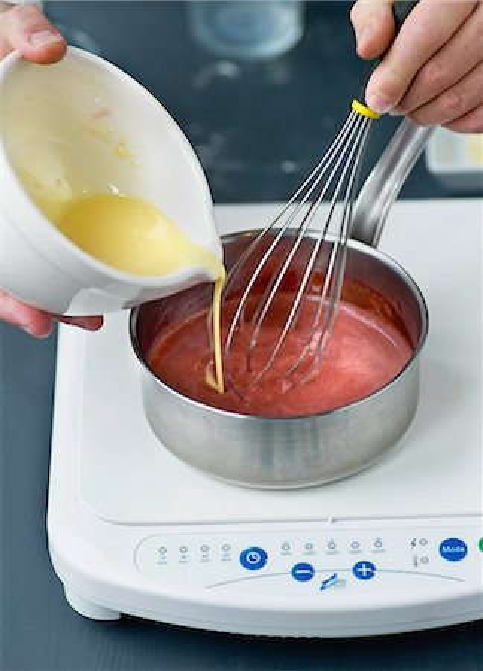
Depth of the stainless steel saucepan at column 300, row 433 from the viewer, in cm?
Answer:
Approximately 99.3 centimeters.
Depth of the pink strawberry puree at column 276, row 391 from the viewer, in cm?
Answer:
Approximately 105.9 centimeters.
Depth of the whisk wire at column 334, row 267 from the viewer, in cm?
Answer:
Approximately 111.7 centimeters.
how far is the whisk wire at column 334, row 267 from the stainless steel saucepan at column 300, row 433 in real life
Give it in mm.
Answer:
Approximately 153 millimeters.
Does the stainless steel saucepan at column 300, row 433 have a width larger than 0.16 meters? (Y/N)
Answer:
N.
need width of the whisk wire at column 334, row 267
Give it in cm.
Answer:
Approximately 5.3 centimeters.
